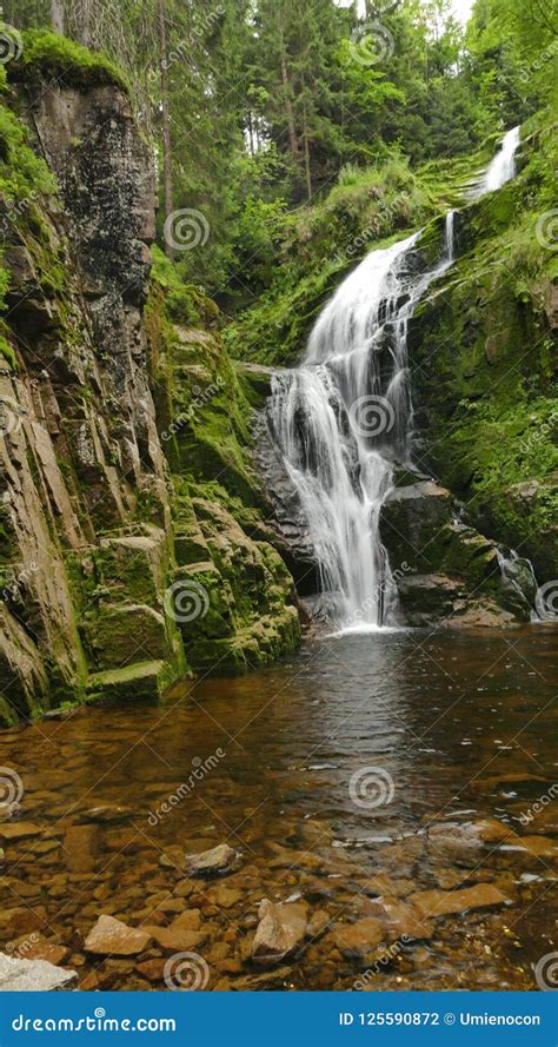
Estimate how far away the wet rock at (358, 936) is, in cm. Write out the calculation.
Edges: (332, 936), (384, 936)
Physical size ≈ 21.2 cm
Size in pixels = 384 - 332 = 52 px
Focal length ≈ 620 px
Distance = focal length · physical size / size in pixels = 620 · 21.2 / 52 = 252.8 cm
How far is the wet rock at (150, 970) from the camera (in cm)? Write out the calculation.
Edges: (136, 967), (164, 967)
Physical size ≈ 10.8 cm
Size in pixels = 164 - 136 = 28 px
Distance = focal length · physical size / size in pixels = 620 · 10.8 / 28 = 239.1 cm
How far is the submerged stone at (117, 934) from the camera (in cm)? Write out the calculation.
Edges: (85, 938), (150, 938)
Physical size ≈ 26.6 cm
Size in pixels = 150 - 85 = 65 px
Distance = focal length · physical size / size in pixels = 620 · 26.6 / 65 = 253.7 cm
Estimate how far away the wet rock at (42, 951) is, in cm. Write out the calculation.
Edges: (19, 944), (67, 956)
Physical size ≈ 19.6 cm
Size in pixels = √((67 - 19)² + (956 - 944)²) = 49 px
Distance = focal length · physical size / size in pixels = 620 · 19.6 / 49 = 248.0 cm
